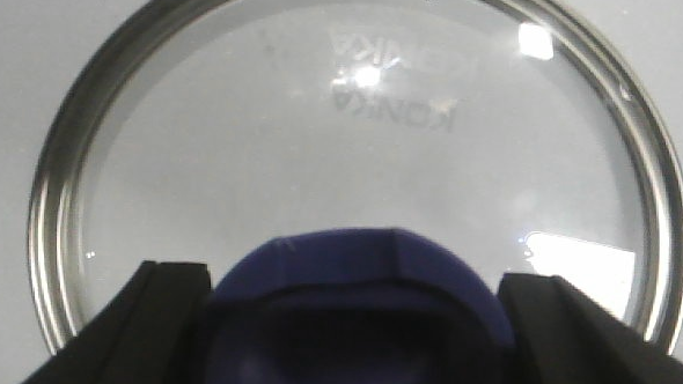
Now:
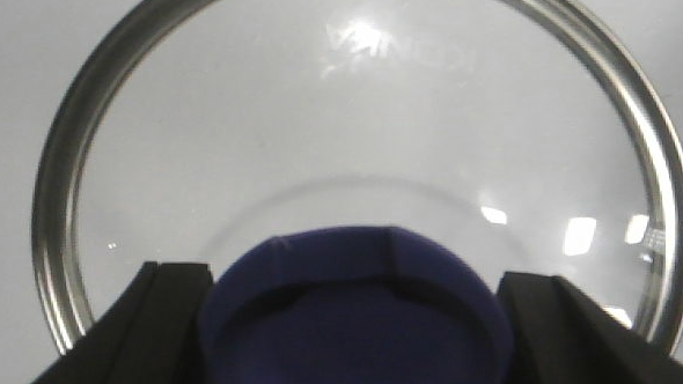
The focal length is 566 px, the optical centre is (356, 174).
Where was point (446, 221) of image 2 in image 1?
[546, 193]
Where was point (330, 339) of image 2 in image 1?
moved
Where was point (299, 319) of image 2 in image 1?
moved
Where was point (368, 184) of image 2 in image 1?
[435, 129]
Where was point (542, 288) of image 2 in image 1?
on the gripper
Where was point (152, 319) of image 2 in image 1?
on the gripper
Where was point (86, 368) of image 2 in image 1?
on the gripper
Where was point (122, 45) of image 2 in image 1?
moved
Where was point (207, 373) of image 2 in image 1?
on the gripper
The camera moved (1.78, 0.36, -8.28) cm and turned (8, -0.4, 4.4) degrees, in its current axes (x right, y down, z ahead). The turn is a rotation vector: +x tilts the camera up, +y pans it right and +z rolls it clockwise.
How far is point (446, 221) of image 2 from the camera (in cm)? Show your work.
Same point in image 1: (546, 193)
Lens distortion: small
With the camera's turn undone = (546, 193) rotated by (-8, 0.4, -4.4) degrees = (557, 258)
Disparity in x = 557 - 446 = 111 px
Pixels from centre = 557 - 356 = 201 px
Depth = (focal length · move right - pixels from centre · move ahead) / disparity = (566 · 1.78 - 201 · (-8.28)) / 111 = (1007.48 - (-1664.28)) / 111 = 2671.76 / 111 = 24.1 cm
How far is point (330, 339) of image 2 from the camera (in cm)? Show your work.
Same point in image 1: it moved, so can't triangulate
Depth by eye ≈ 8.8 cm
